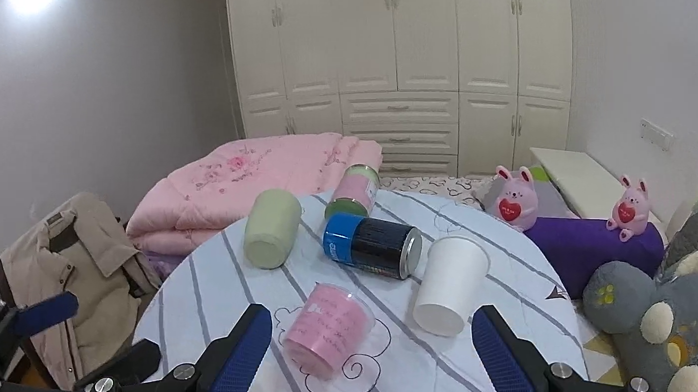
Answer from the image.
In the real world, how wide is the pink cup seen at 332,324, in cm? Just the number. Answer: 5.9
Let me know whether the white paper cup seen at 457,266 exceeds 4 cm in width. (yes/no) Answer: Yes.
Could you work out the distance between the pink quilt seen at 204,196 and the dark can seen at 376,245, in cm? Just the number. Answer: 88.5
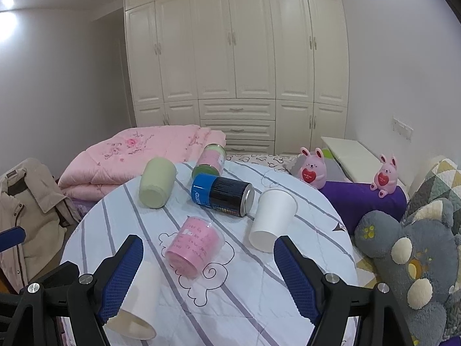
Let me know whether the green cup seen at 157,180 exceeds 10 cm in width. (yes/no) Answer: No.
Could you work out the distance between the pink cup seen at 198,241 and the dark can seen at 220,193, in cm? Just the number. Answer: 12.4
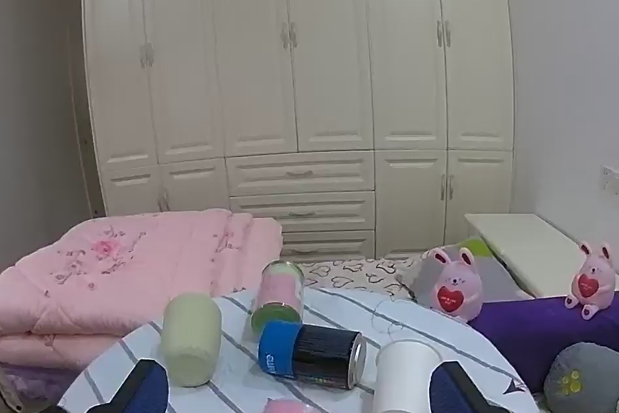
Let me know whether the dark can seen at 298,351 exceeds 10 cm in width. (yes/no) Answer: No.
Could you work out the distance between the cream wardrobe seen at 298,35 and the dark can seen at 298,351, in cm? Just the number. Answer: 185.0
